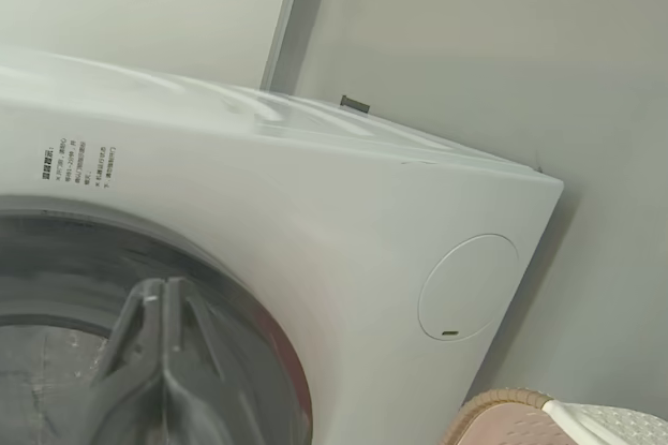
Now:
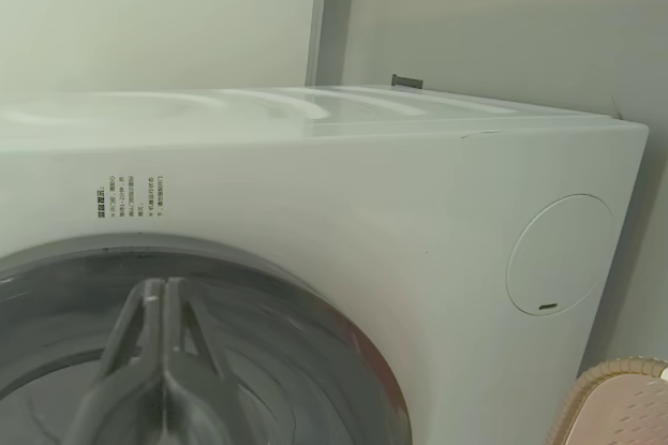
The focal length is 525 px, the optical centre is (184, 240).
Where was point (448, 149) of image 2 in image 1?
[389, 171]
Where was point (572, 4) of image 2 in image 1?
[515, 59]
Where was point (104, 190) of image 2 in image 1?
[53, 151]
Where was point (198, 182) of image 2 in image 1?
[148, 161]
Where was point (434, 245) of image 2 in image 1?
[361, 259]
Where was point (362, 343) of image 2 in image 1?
[281, 343]
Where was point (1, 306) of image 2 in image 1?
out of view
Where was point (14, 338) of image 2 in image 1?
out of view
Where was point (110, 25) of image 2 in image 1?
out of view
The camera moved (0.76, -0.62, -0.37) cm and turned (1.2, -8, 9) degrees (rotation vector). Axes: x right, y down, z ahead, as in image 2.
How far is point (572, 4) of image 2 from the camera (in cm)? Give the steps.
In image 1: (515, 59)
Lens distortion: too large to triangulate
Depth by eye ≈ 50.6 cm
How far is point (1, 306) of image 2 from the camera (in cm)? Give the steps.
In image 1: out of view, so can't triangulate
Depth by eye ≈ 34.0 cm
